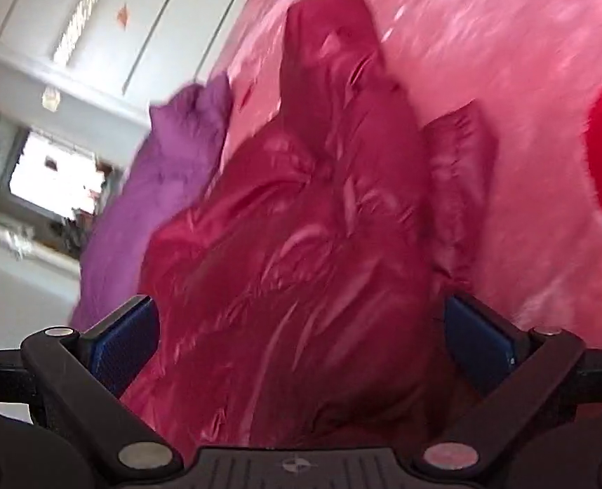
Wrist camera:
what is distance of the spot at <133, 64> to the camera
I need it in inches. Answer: 97.1
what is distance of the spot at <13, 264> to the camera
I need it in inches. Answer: 109.7
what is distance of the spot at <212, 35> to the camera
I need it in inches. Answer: 98.8
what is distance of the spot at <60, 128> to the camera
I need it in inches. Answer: 104.2
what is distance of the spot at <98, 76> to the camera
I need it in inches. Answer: 96.2
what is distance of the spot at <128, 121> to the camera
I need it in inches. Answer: 103.3
